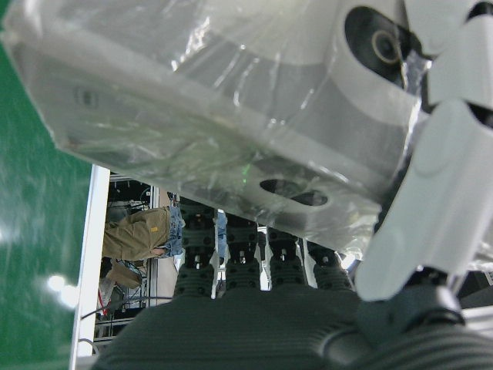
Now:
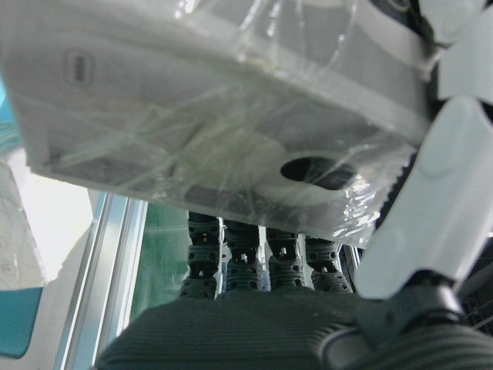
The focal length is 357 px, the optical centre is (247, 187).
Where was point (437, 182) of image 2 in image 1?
moved
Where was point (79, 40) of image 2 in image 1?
moved
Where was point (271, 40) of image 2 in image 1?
moved
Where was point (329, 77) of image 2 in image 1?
moved
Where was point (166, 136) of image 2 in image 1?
moved
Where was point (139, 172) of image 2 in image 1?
moved
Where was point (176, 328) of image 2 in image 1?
on the gripper
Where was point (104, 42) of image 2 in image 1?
moved
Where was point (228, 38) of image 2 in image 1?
moved
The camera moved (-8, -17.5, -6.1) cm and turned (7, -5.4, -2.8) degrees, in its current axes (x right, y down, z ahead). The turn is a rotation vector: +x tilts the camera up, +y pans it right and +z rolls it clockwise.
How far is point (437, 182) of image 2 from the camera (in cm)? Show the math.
Match in image 1: it moved, so can't triangulate
Estimated depth: about 6.8 cm
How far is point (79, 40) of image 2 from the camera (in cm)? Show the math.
Match in image 1: it moved, so can't triangulate
Estimated depth: about 7.5 cm
